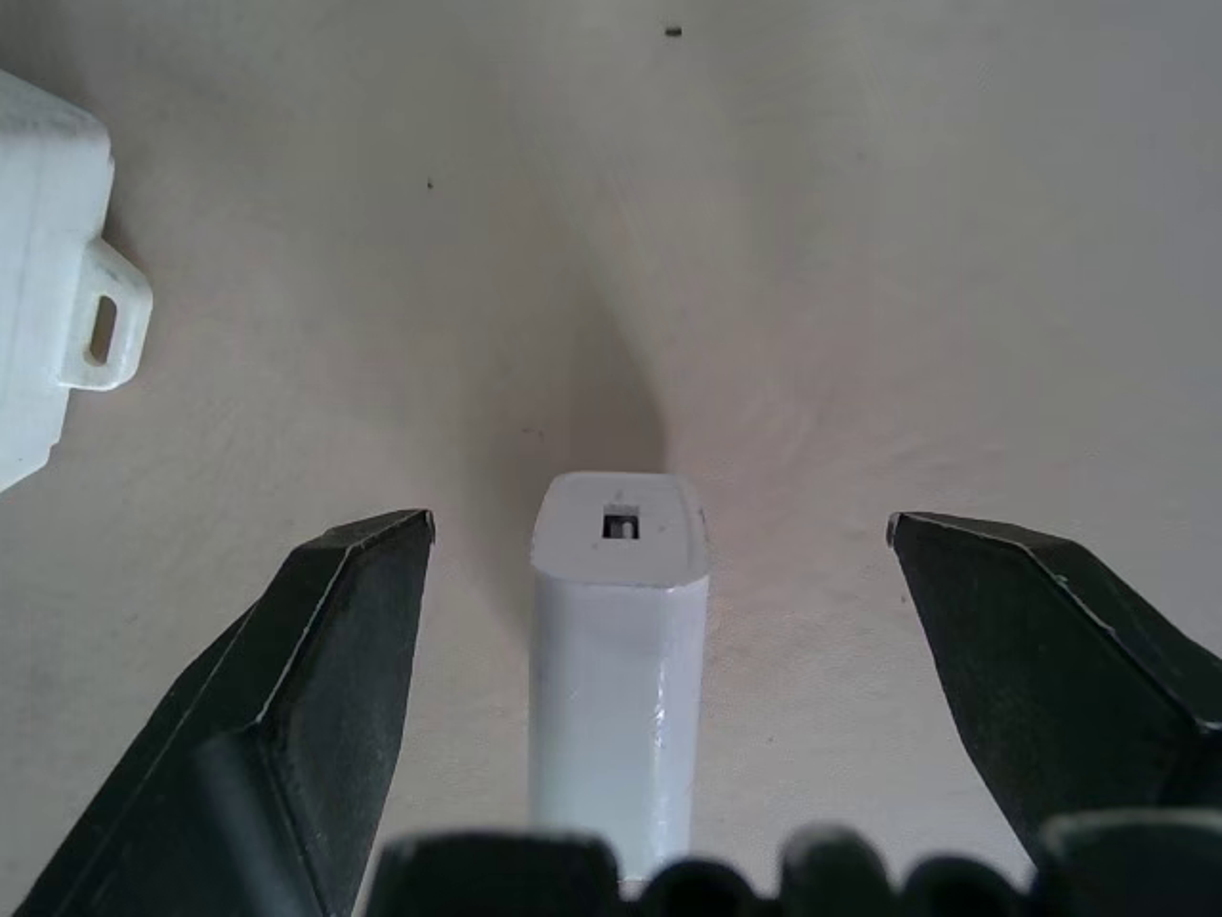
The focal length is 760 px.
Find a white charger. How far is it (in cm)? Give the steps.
Location: (617, 553)
Opposite edges: (531, 673), (699, 676)
Apparent size = √((699 − 531)² + (676 − 673)²) = 168 px
Real size ≈ 2.1 cm
Depth = focal length × real size ÷ apparent size = 760 × 2.1 ÷ 168 = 9.5 cm
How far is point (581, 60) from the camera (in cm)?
10.5
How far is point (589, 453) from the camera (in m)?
0.125
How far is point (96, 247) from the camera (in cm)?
10.7
